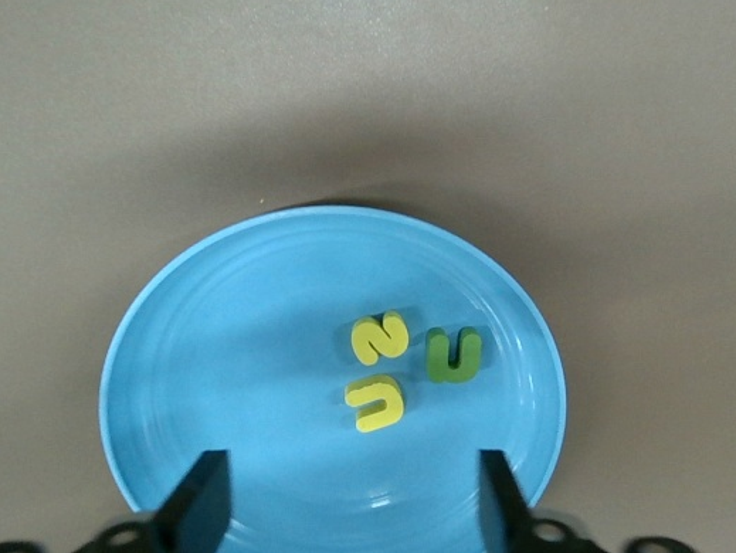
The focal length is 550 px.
Looking at this photo, what's the depth of the spot at pixel (601, 143)?
That's 22.2 cm.
What depth does the camera see the spot at pixel (95, 481) at?
The depth is 27.1 cm.
Can you measure the spot at pixel (95, 481) to the blue plate at (216, 345)?
roughly 9.9 cm
